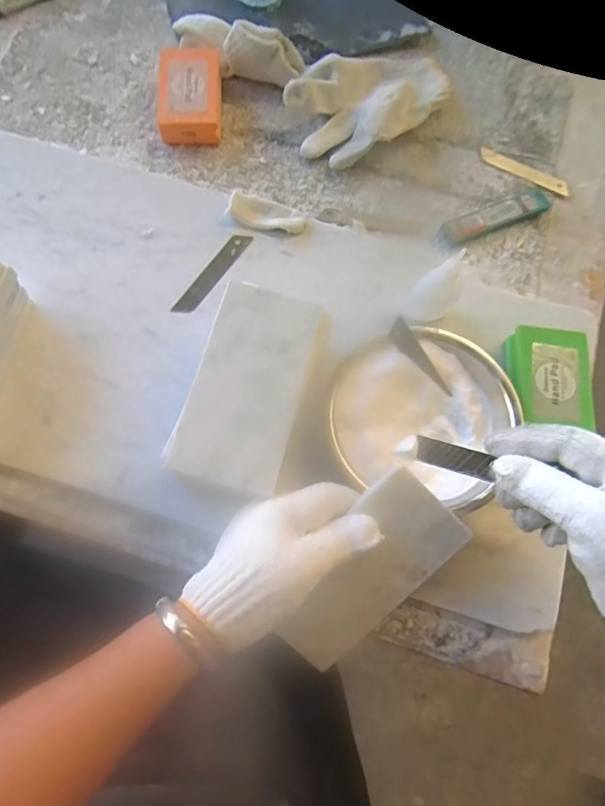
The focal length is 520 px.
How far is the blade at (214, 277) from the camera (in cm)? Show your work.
Opposite edges: (245, 235), (179, 313)
Real span ~ 9.5 cm
Span in the image = sqrt((245 - 179)**2 + (313 - 235)**2) = 102 px
Depth = focal length * real span / span in the image = 520 * 9.5 / 102 = 48.4 cm
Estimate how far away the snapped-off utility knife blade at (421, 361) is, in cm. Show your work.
Opposite edges: (397, 318), (450, 397)
Real span ~ 7.7 cm
Span in the image = sqrt((450 - 397)**2 + (397 - 318)**2) = 95 px
Depth = focal length * real span / span in the image = 520 * 7.7 / 95 = 42.1 cm
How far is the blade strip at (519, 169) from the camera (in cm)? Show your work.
Opposite edges: (479, 151), (569, 192)
Real span ~ 10.4 cm
Span in the image = sqrt((569 - 479)**2 + (192 - 151)**2) = 99 px
Depth = focal length * real span / span in the image = 520 * 10.4 / 99 = 54.6 cm
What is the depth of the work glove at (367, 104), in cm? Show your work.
Opposite edges: (301, 154), (444, 71)
Real span ~ 17.2 cm
Span in the image = sqrt((444 - 301)**2 + (154 - 71)**2) = 165 px
Depth = focal length * real span / span in the image = 520 * 17.2 / 165 = 54.2 cm
